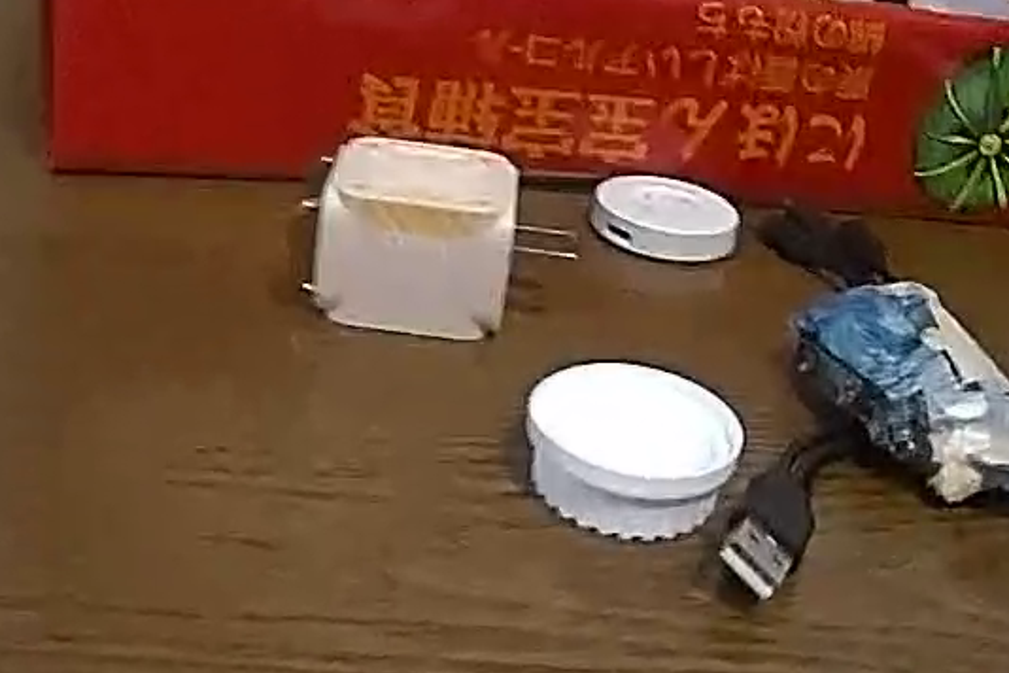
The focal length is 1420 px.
to bring the white lid @ 630,448 to the red cardboard box @ 554,93, closer to camera or farther from camera?

farther

Consider the white lid @ 630,448. Is the cream plug charger @ 414,233 to its right or its left in the image?

left

Imagine someone sliding the blue snack wrapper @ 928,401 over to the cream plug charger @ 414,233. Right or left, in the image?

left

To move the cream plug charger @ 414,233 onto the spot where the red cardboard box @ 554,93 is, which way and how far in camera left/right, up/down and forward/back? No need to be exact.

0.04 meters to the right, 0.05 meters up, 0.08 meters forward

one word, left or right: which side of the blue snack wrapper @ 928,401 is the small white round case @ 666,214 on in the picture?

left

camera-relative depth of the small white round case @ 666,214 versus the white lid @ 630,448: closer or farther?

farther

